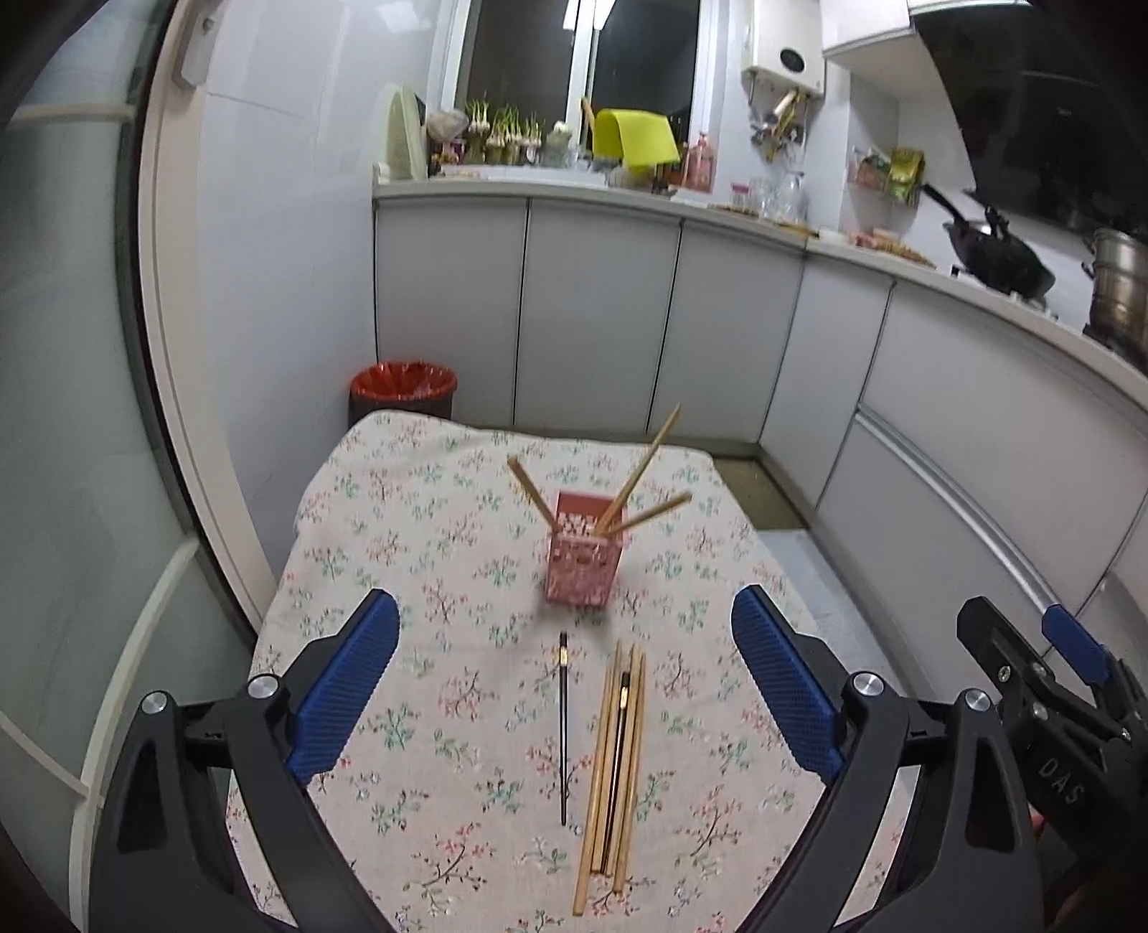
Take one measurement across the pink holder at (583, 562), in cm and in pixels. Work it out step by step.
Real size: about 11.8 cm
Edge pixels: (579, 606), (591, 494)
Apparent size = sqrt((591 - 579)^2 + (606 - 494)^2) = 113 px
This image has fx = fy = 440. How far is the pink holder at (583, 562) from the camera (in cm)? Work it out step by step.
Depth = focal length * real size / apparent size = 440 * 11.8 / 113 = 45.9 cm
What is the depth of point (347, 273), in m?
0.823
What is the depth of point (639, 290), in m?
1.076
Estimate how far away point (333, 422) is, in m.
0.855
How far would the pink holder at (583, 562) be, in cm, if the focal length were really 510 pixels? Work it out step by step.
Depth = focal length * real size / apparent size = 510 * 11.8 / 113 = 53.3 cm
